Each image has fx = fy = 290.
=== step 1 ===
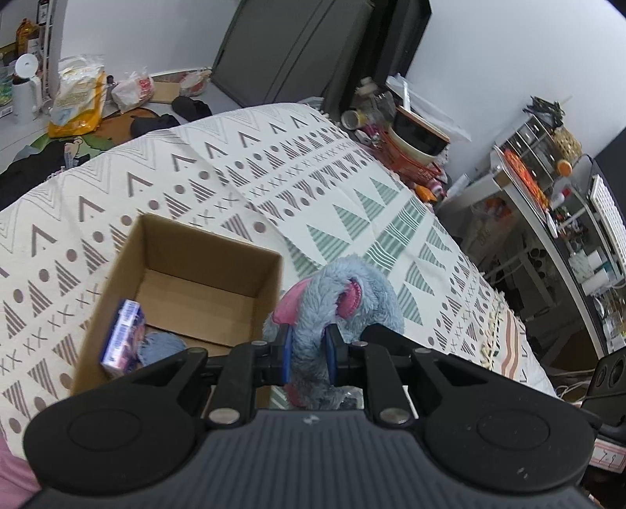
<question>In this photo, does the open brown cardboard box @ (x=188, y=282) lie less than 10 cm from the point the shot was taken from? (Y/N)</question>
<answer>N</answer>
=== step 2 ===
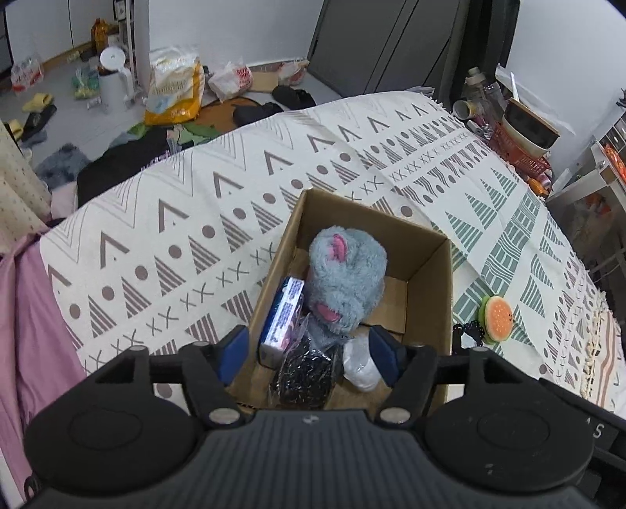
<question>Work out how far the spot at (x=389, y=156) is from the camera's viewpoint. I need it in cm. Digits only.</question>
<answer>46.4</answer>
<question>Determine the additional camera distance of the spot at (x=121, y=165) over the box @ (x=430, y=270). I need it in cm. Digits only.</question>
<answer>43.6</answer>
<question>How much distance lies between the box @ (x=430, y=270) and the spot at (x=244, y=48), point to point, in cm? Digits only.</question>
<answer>136.4</answer>
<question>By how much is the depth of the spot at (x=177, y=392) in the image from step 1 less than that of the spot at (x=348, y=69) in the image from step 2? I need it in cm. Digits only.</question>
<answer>120.1</answer>
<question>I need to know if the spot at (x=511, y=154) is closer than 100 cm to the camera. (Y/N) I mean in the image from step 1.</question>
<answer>Y</answer>
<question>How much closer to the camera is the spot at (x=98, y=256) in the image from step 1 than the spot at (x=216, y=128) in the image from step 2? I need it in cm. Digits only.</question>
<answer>73.5</answer>
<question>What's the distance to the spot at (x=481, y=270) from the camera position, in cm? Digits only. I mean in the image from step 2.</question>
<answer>36.5</answer>
